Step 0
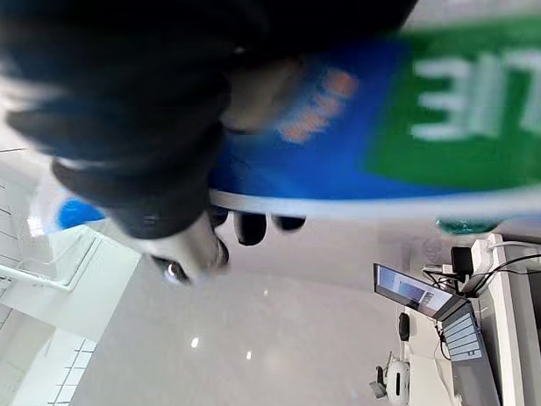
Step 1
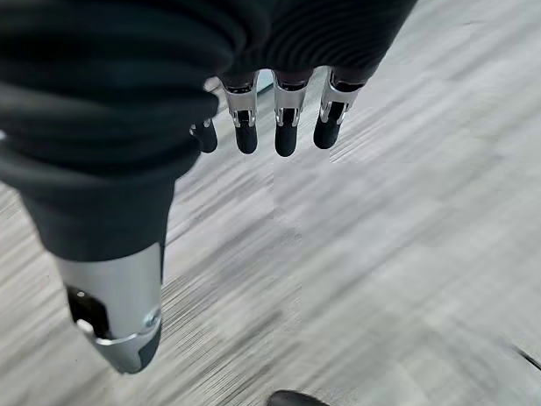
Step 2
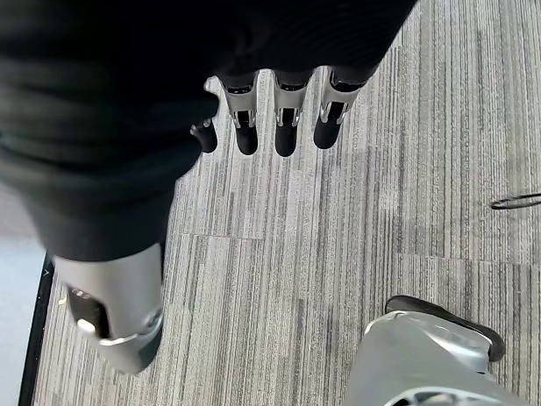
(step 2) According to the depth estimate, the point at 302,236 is 0.698 m from the camera.
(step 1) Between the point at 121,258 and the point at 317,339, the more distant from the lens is the point at 317,339.
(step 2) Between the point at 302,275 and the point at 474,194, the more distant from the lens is the point at 302,275.
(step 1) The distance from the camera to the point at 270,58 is 0.075 m.
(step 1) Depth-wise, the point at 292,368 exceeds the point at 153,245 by 0.485 m.
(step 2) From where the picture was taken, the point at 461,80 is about 0.627 m away.
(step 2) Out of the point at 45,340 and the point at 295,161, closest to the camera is the point at 295,161.
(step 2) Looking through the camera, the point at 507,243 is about 0.538 m away.
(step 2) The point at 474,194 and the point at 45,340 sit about 1.569 m from each other.
